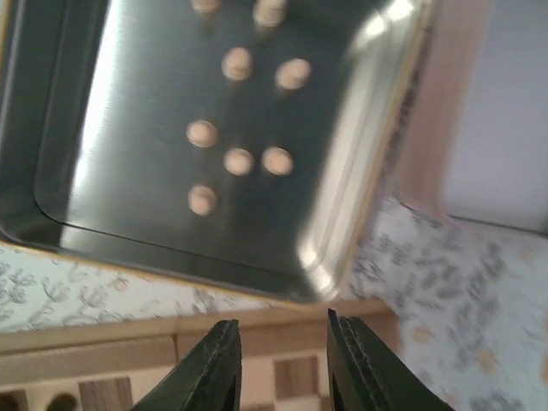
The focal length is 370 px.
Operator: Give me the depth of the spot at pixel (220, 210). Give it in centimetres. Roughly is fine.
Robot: 23 cm
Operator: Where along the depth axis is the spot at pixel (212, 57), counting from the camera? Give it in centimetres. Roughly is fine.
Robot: 22 cm
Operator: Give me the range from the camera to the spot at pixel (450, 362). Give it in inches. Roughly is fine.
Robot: 11 in
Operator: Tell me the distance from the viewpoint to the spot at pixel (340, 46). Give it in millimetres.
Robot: 224 mm
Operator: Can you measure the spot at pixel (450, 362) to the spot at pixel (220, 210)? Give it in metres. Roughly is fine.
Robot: 0.21 m
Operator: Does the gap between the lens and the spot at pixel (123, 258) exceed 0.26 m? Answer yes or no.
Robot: no
